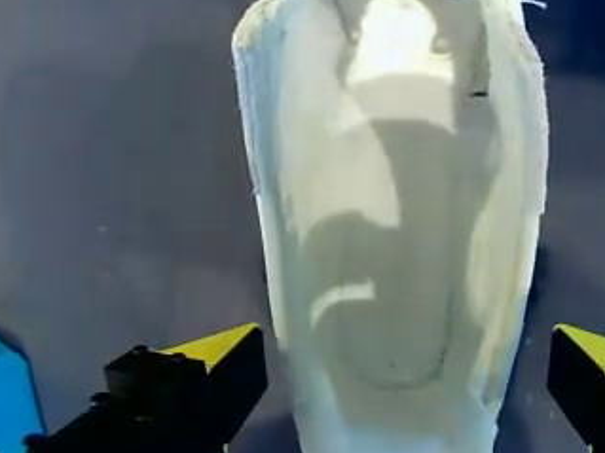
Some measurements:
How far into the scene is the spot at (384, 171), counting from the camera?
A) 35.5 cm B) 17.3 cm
B) 17.3 cm
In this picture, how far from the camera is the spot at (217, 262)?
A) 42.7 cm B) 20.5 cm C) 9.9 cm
B) 20.5 cm
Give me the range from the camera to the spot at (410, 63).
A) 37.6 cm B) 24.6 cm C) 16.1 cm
C) 16.1 cm
